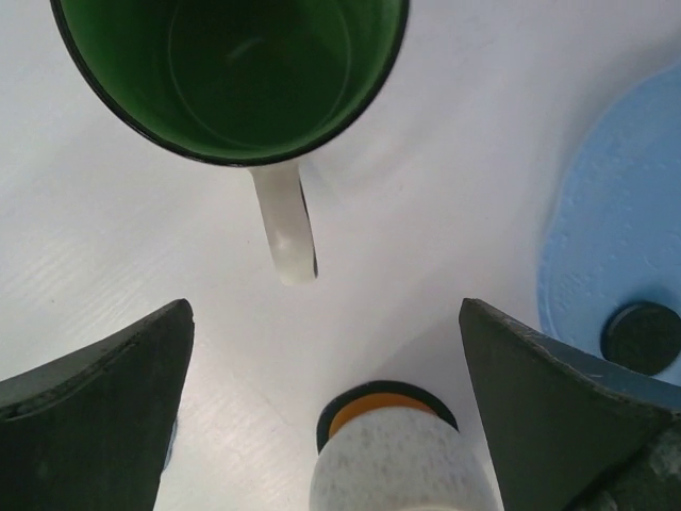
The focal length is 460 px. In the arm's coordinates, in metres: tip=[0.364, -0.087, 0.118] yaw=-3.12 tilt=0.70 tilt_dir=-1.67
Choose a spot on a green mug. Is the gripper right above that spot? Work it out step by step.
Green mug: pixel (239, 79)
Where the gripper would land: (309, 252)
Offset right in the image ≈ -0.034 m
Offset up in the image ≈ 0.090 m
Image right, in the arm's axes = (cos(yaw), sin(yaw)) = (cos(-3.12), sin(-3.12)) = (-1.000, -0.022)
Image up, in the arm's axes = (-sin(yaw), cos(yaw)) = (0.022, -1.000)
Move = offset right × image right + offset up × image up = -0.034 × (-1.000, -0.022) + 0.090 × (0.022, -1.000) = (0.036, -0.089) m
Target = tip + move = (0.364, -0.087) + (0.036, -0.089) = (0.400, -0.176) m
Length of the move = √(0.036² + (-0.089)²) = 0.096 m
Lined up (within 0.02 m)? 0.096 ≥ 0.02, so no
